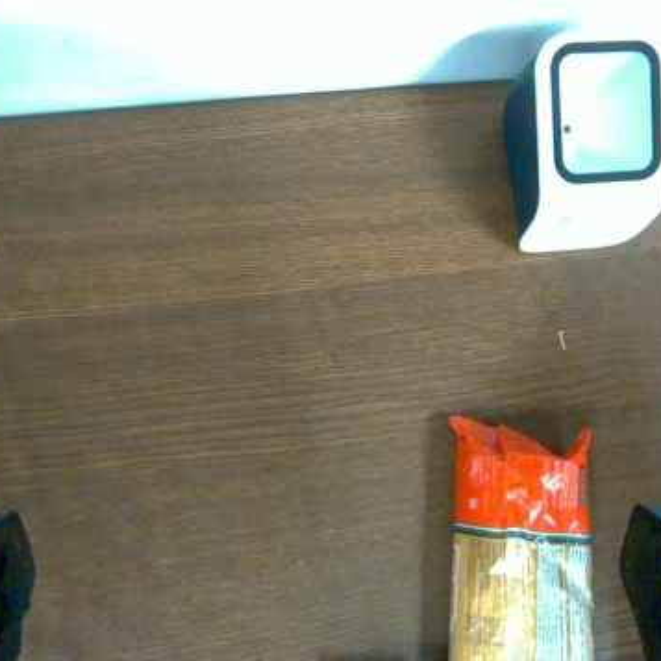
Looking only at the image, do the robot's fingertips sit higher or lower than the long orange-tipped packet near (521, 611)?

Higher

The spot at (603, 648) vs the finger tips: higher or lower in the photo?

Lower

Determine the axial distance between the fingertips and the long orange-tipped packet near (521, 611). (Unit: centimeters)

~16.8 cm

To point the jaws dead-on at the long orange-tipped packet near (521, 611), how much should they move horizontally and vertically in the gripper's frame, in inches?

Right by 4.3 in, down by 8.9 in

